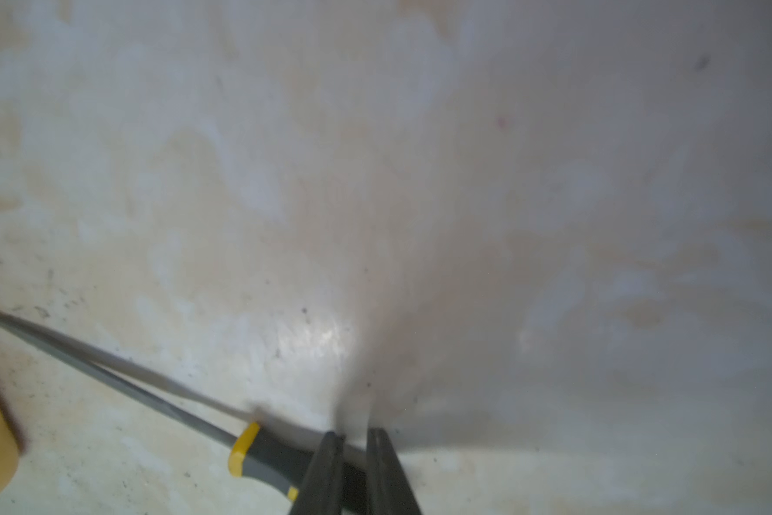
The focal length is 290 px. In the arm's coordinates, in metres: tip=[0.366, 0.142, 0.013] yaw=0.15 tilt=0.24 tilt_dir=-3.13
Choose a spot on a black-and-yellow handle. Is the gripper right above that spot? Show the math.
Black-and-yellow handle: pixel (264, 459)
Spot straight below the gripper: (358, 432)
Offset right in the image ≈ -0.030 m
Offset up in the image ≈ -0.011 m
Image right, in the arm's axes = (cos(yaw), sin(yaw)) = (cos(0.15), sin(0.15)) = (0.989, 0.149)
Image up, in the arm's axes = (-sin(yaw), cos(yaw)) = (-0.149, 0.989)
Move = offset right × image right + offset up × image up = -0.030 × (0.989, 0.149) + (-0.011) × (-0.149, 0.989) = (-0.028, -0.015) m
Target = tip + move = (0.366, 0.142) + (-0.028, -0.015) = (0.338, 0.127) m
Distance to move = √((-0.028)² + (-0.015)²) = 0.032 m
Lined up (within 0.02 m)? 0.032 ≥ 0.02, so no
